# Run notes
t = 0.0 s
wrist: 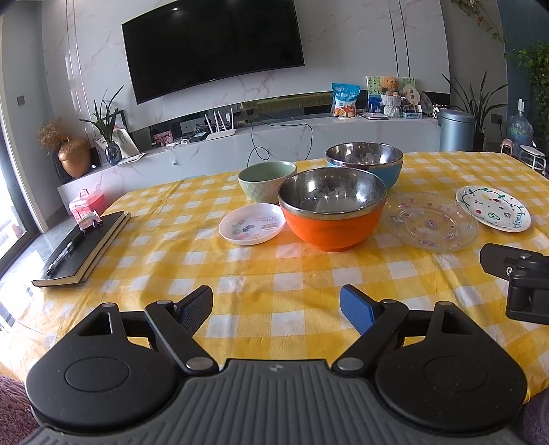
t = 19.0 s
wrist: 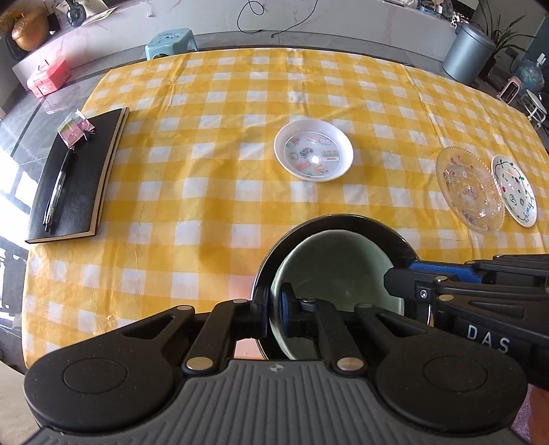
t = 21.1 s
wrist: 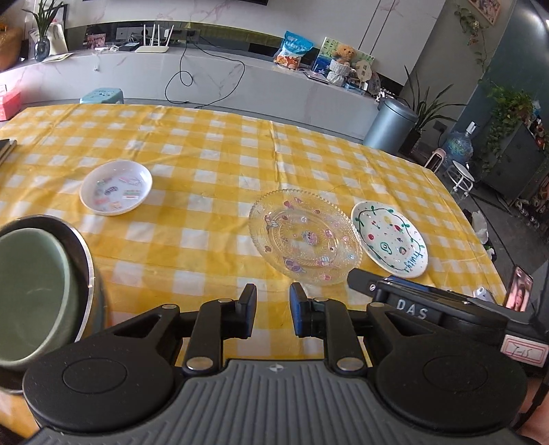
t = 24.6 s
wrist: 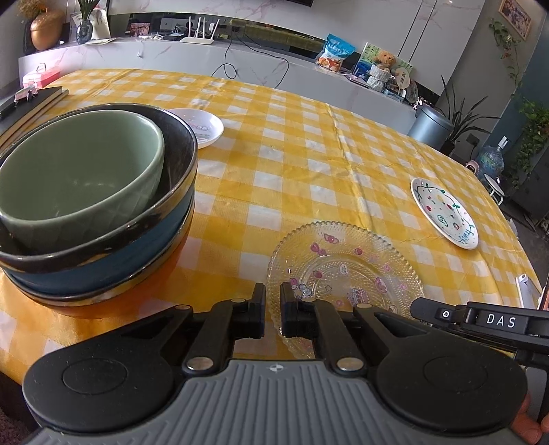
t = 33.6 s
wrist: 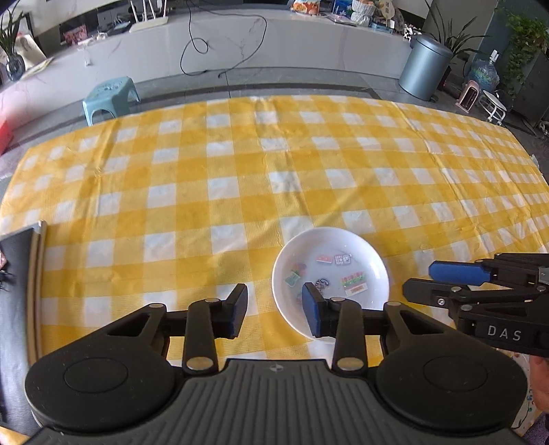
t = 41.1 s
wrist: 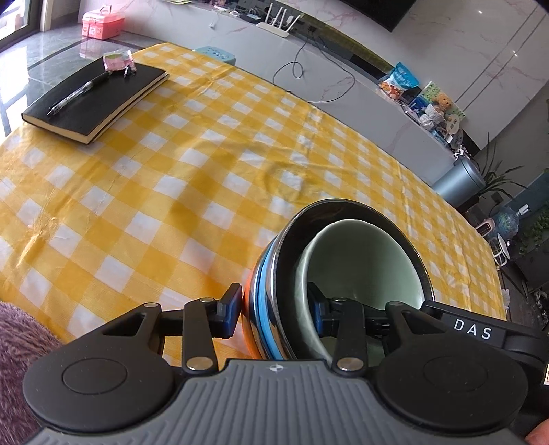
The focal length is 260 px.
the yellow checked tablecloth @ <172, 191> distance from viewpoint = 0.26 m
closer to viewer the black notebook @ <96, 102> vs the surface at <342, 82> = The black notebook @ <96, 102>
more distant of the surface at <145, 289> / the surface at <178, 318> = The surface at <145, 289>
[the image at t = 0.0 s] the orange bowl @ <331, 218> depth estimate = 0.24 m
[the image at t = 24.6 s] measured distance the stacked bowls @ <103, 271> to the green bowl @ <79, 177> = 0.09 m
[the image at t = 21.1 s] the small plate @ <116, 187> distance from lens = 0.28 m
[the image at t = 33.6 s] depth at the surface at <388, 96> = 1.20 m
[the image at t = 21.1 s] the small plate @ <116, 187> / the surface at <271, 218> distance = 0.21 m
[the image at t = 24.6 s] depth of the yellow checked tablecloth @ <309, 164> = 0.32 m
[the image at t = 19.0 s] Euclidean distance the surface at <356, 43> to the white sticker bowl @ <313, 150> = 1.35 m
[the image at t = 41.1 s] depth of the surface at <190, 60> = 0.43 m
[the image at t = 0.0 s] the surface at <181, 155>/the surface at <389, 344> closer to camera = The surface at <389, 344>
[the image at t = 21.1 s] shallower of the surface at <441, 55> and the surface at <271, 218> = The surface at <271, 218>
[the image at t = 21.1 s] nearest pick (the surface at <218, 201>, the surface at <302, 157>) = The surface at <218, 201>
